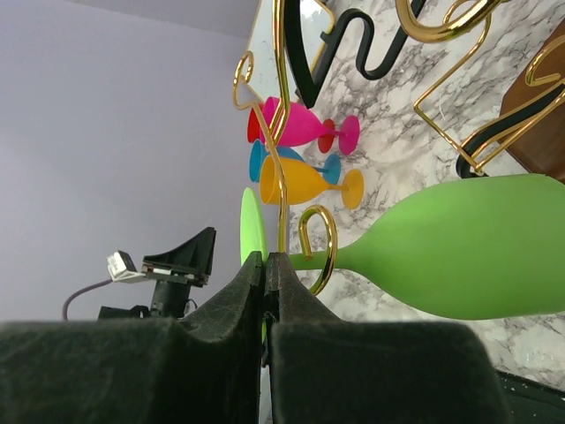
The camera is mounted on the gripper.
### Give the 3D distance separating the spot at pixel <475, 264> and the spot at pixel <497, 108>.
roughly 29.7 centimetres

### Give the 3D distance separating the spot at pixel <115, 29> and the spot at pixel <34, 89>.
roughly 24.8 centimetres

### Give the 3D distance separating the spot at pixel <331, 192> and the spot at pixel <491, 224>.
roughly 56.6 centimetres

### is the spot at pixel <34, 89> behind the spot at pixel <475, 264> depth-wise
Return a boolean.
true

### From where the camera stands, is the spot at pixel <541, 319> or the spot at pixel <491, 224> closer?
the spot at pixel <491, 224>

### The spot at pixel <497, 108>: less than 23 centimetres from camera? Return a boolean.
false

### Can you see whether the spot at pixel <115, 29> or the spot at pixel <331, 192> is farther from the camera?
The spot at pixel <115, 29> is the more distant one.

